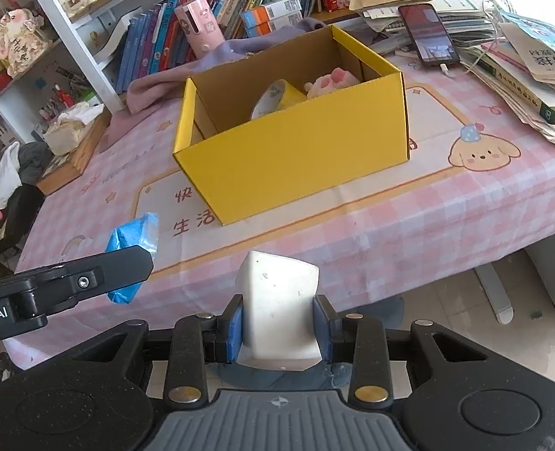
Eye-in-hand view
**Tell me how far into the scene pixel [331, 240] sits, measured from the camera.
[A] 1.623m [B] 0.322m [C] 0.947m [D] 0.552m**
[B]

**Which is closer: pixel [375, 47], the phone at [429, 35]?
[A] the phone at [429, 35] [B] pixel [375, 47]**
[A]

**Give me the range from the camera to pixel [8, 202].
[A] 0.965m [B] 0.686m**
[B]

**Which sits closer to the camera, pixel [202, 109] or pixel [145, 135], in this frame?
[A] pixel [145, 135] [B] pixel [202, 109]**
[B]

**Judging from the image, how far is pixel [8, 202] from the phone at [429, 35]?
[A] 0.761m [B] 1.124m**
[B]

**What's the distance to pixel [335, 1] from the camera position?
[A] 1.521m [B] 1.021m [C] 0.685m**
[C]

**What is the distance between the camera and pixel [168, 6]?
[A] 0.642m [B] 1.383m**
[A]

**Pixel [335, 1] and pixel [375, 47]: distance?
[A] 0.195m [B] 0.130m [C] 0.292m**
[C]

